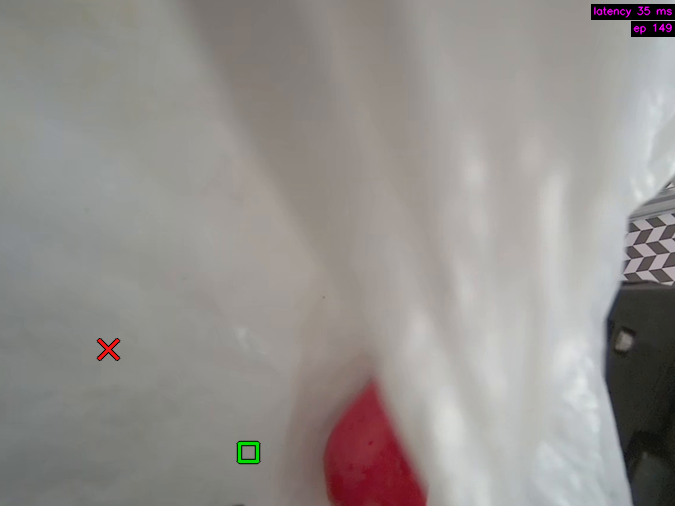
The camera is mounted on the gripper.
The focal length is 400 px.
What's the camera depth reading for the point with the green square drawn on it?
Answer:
Approximately 10.7 cm
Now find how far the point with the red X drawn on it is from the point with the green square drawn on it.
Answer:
Approximately 4.4 cm
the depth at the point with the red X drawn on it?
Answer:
Approximately 9.0 cm
